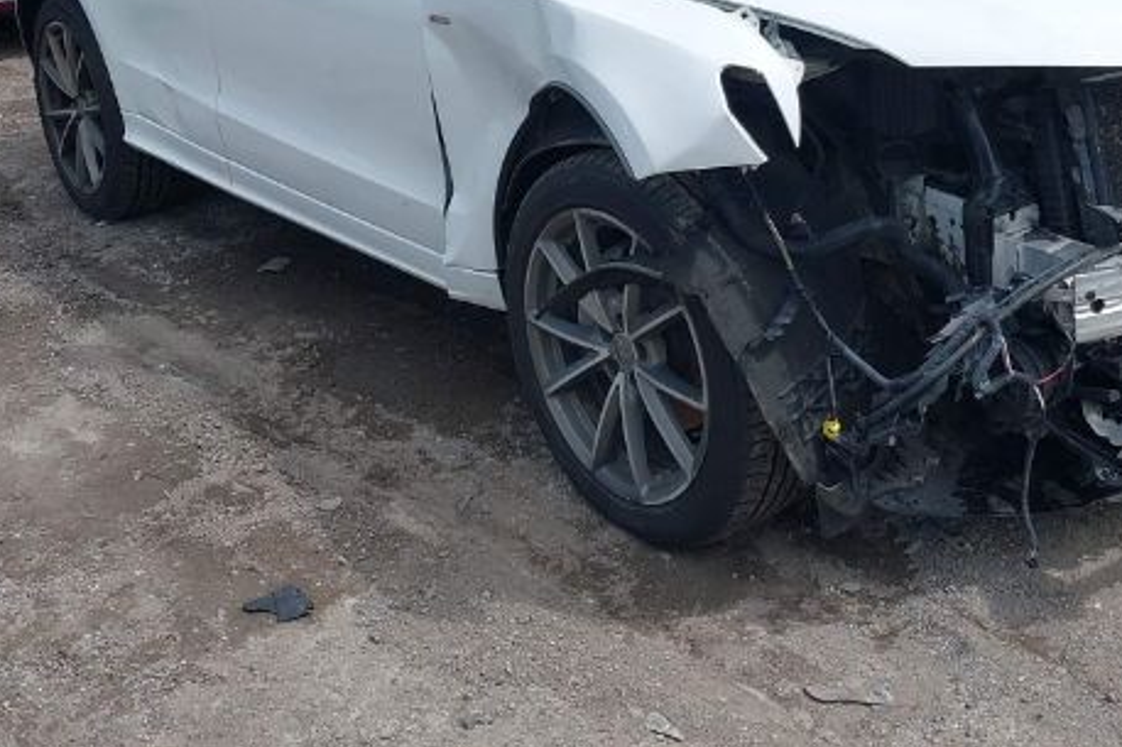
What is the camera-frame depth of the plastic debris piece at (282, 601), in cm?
379.9
